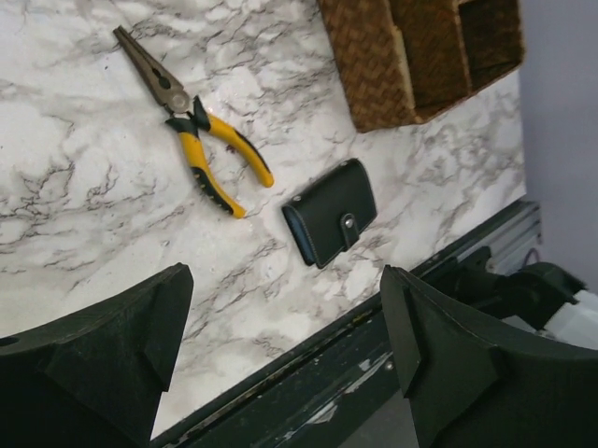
**Is the wicker basket at x=414, y=58 at a distance of less than 30 centimeters from the tips of the gripper fingers?
a: Yes b: No**
b

**Which way should the end effector shift to line up with the black card holder at x=327, y=217, left or right?
a: right b: left**
a

**Along the approach direction, how far is the black card holder at x=327, y=217 past the fingertips?
a: 24 centimeters b: 50 centimeters c: 34 centimeters d: 16 centimeters**
d

